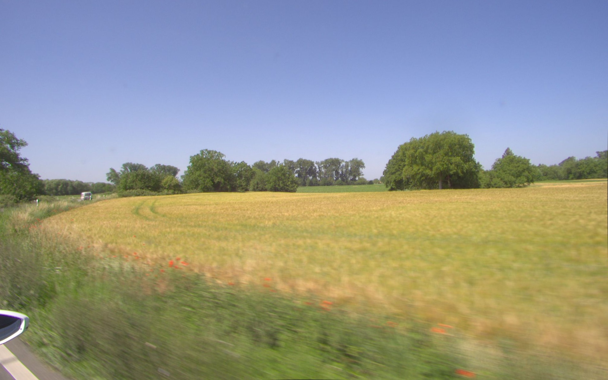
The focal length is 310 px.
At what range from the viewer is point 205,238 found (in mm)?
12200

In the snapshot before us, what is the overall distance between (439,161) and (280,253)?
7603 cm

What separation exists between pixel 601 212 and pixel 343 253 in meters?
15.1

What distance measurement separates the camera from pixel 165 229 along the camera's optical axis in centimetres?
1506

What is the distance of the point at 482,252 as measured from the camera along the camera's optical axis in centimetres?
817

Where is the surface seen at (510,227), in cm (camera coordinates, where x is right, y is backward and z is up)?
(797, -1204, -119)

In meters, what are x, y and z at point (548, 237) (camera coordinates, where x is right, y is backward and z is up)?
(7.71, -9.83, -1.27)

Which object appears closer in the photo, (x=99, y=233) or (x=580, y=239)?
(x=580, y=239)

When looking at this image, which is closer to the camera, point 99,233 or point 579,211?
point 99,233

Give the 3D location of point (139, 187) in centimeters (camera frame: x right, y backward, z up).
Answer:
(-4118, -7743, 196)

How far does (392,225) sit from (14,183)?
78.0 meters

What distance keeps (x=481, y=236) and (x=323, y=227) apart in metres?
6.49

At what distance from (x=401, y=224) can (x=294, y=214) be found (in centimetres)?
885

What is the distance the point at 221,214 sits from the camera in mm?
23449

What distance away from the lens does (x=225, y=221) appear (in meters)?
18.7

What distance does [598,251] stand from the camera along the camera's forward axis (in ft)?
25.5

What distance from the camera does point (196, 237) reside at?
41.1ft

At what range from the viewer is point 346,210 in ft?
76.9

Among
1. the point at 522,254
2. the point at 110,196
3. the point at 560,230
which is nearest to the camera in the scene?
the point at 522,254

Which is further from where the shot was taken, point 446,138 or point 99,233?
point 446,138

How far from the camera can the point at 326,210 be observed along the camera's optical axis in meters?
23.8

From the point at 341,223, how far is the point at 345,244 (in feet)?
19.1

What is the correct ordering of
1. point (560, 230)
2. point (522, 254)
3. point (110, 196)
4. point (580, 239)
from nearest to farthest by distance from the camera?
1. point (522, 254)
2. point (580, 239)
3. point (560, 230)
4. point (110, 196)
